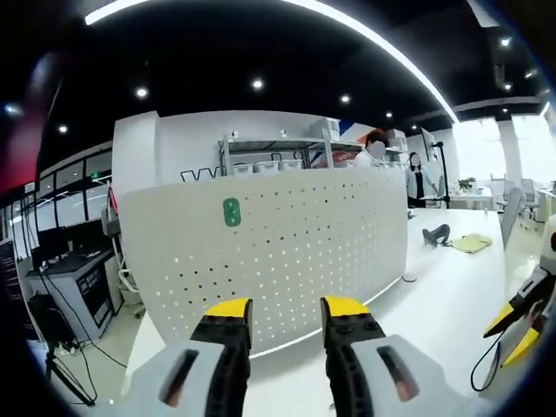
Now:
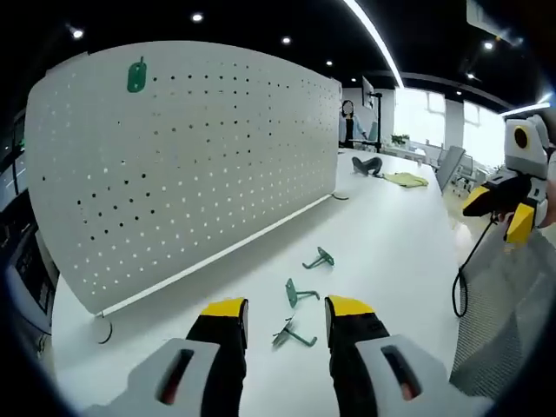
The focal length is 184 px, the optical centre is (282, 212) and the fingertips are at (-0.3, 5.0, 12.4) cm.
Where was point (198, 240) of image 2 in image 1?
[273, 325]
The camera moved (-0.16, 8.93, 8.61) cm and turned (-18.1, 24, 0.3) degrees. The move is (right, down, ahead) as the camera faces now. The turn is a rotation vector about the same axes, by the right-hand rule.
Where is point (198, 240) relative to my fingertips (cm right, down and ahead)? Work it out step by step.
Same point in image 1: (273, 325)
Lens distortion: too large to triangulate
Estimated depth ≈ 27.9 cm
Right of the camera ≈ -13.9 cm
Down from the camera ≈ 4.6 cm
Offset = (right, down, depth) - fingertips = (-13.9, 4.6, 27.9) - (-0.3, 5.0, 12.4) = (-13.6, -0.4, 15.5) cm
Between the fingers? no
